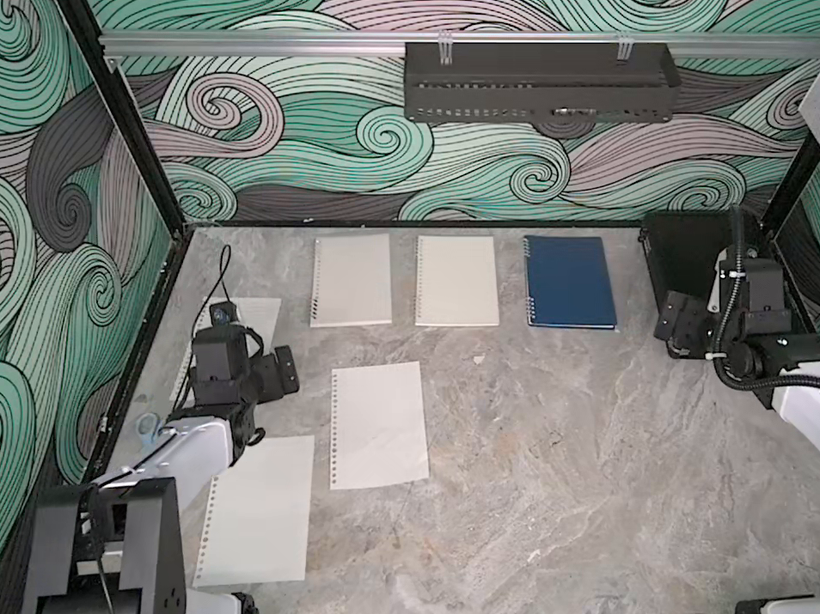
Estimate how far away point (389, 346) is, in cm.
105.6
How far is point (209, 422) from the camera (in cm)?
63.9
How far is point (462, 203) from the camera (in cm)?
124.4
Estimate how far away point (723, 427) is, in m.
0.957
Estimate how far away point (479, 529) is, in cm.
86.0
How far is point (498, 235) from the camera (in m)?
1.220
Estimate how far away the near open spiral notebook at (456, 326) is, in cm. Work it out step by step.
Edge pixels: (415, 326), (498, 325)
Actual size ≈ 14.3 cm
Size in pixels = √((498 - 415)² + (326 - 325)²) = 83 px
Focal length ≈ 620 px
Depth = focal length · actual size / size in pixels = 620 · 14.3 / 83 = 106.8 cm
